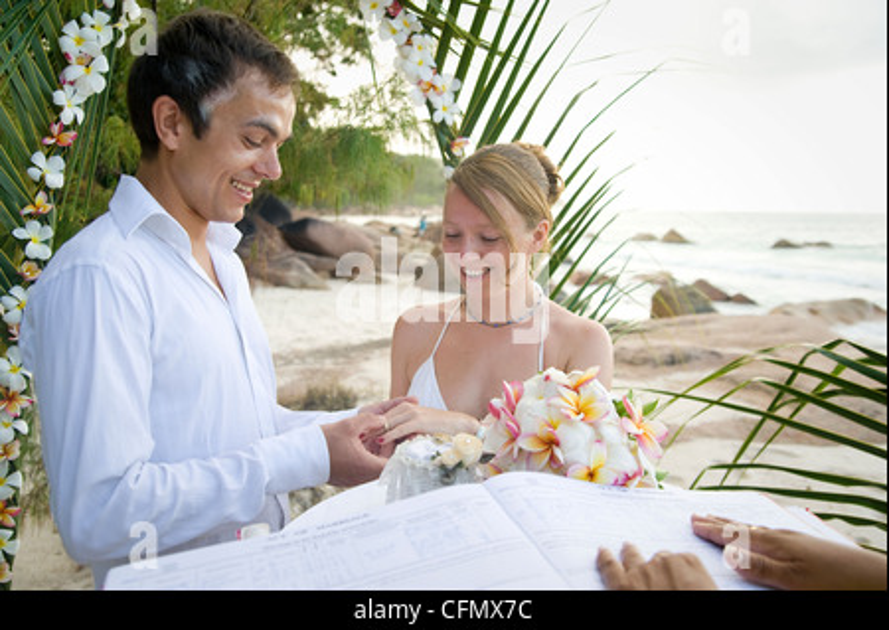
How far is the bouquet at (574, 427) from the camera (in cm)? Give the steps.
Endpoints: (487, 415), (665, 434)
True span ≈ 32.1 cm
Span in pixels = √((665 − 487)² + (434 − 415)²) = 179 px
Focal length ≈ 690 px
Distance from the camera = focal length × true span / span in pixels = 690 × 32.1 / 179 = 123.7 cm
